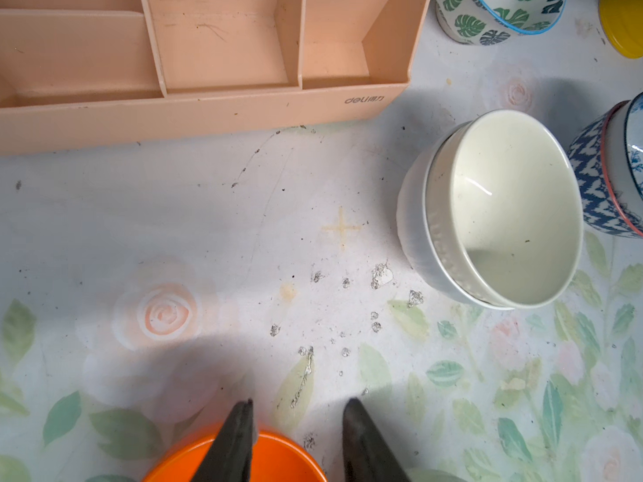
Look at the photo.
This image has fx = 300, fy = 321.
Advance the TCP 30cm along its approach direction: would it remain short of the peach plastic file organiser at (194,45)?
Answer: Nope.
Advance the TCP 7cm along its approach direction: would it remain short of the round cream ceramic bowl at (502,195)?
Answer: Yep.
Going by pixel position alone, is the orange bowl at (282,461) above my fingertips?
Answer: Nope.
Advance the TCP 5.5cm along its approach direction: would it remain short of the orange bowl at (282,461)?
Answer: Nope.
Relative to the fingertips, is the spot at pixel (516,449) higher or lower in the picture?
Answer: In the picture, the spot at pixel (516,449) appears lower than the fingertips.
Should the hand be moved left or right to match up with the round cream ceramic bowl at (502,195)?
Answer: Right, no doubt.
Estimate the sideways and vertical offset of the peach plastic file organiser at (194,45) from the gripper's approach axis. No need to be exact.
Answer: It's 6cm to the left and 10cm up in the gripper's frame.
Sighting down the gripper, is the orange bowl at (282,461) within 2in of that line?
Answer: Nope.
